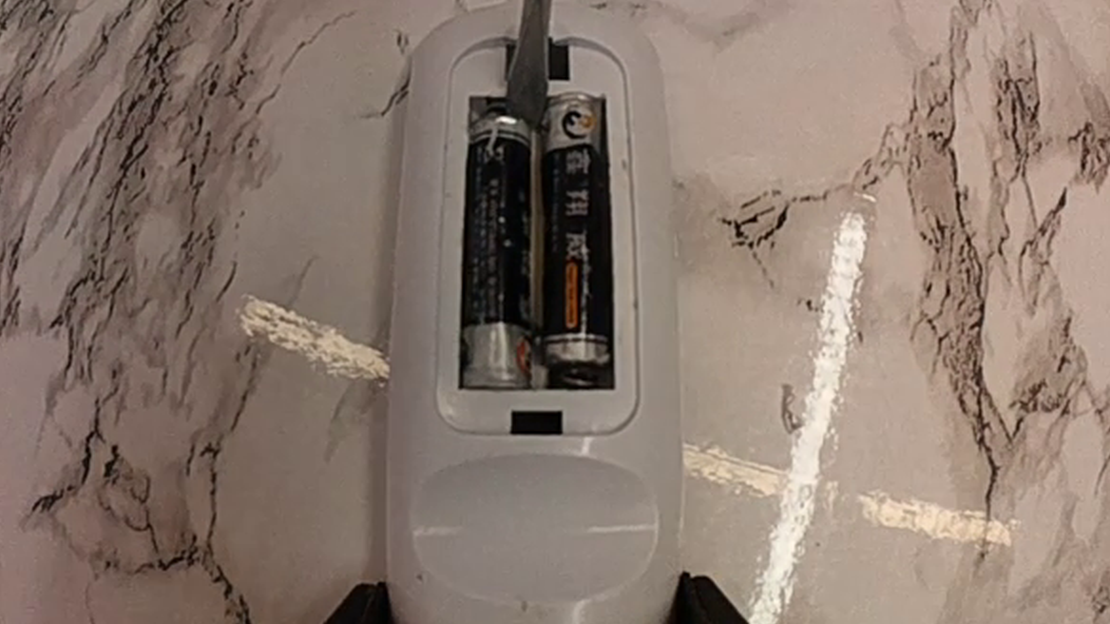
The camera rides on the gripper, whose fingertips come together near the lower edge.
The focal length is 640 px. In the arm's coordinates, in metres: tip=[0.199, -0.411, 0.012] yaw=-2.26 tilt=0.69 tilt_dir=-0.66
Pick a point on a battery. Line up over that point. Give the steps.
Battery: at (498, 324)
Spot straight below the gripper: (531, 613)
Offset right in the picture ≈ -0.004 m
Offset up in the picture ≈ 0.044 m
Picture right, in the arm's axes = (cos(yaw), sin(yaw)) = (cos(-2.26), sin(-2.26)) = (-0.636, -0.772)
Picture up, in the arm's axes = (-sin(yaw), cos(yaw)) = (0.772, -0.636)
Move = offset right * picture right + offset up * picture up = -0.004 * (-0.636, -0.772) + 0.044 * (0.772, -0.636) = (0.037, -0.025) m
New position = tip + move = (0.199, -0.411) + (0.037, -0.025) = (0.236, -0.436) m
Distance to move = sqrt(0.037^2 + (-0.025)^2) = 0.045 m
Lined up before the move (within 0.02 m)? 0.045 >= 0.02, so no
